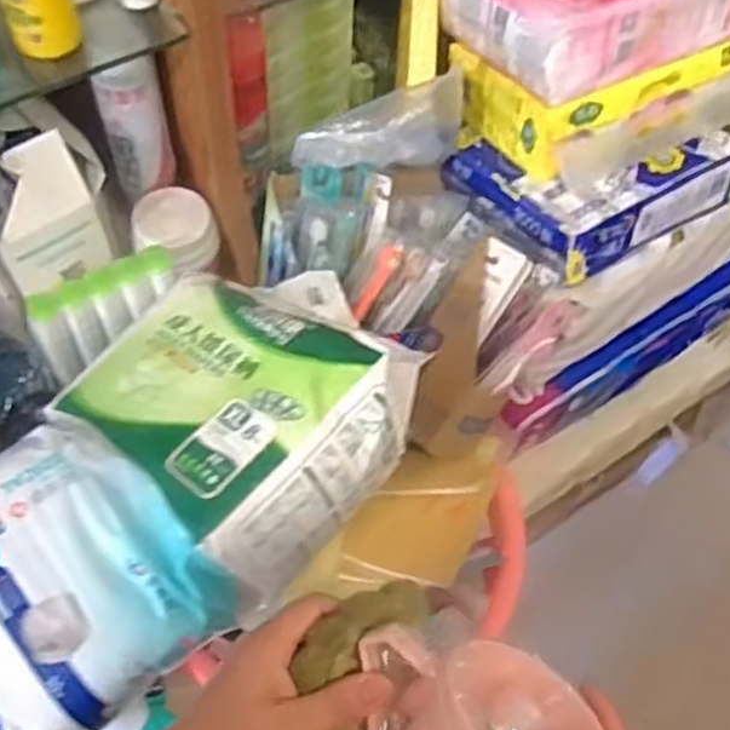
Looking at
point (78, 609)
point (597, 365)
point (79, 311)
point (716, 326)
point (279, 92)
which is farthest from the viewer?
point (716, 326)

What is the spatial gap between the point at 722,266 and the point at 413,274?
47.3cm

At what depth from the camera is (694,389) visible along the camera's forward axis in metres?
1.20

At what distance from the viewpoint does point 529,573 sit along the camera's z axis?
5.412 ft

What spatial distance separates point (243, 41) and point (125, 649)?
59.8 cm

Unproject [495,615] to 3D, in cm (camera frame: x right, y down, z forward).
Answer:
(15.1, 29.5, 91.0)

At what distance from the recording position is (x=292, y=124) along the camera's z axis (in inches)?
39.94

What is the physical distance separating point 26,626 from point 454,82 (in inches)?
28.63

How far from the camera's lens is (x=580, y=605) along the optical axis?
5.410ft

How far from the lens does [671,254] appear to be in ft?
3.43

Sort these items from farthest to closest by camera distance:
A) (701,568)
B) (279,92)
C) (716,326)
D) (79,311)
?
(701,568) > (716,326) > (279,92) > (79,311)

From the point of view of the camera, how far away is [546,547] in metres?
1.67

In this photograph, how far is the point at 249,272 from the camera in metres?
0.98

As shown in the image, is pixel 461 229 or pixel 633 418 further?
pixel 633 418

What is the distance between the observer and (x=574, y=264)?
3.139 feet

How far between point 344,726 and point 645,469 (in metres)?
1.30

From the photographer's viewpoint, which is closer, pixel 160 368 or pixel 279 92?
pixel 160 368

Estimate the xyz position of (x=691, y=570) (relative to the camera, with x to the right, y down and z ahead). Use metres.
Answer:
(0.662, 0.426, 1.624)

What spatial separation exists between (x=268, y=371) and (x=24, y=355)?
302 millimetres

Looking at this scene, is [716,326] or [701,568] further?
[701,568]

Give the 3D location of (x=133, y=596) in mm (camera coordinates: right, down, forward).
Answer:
(-191, 192, 634)

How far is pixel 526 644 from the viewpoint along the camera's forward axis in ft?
5.32

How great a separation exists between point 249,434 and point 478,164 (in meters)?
0.51
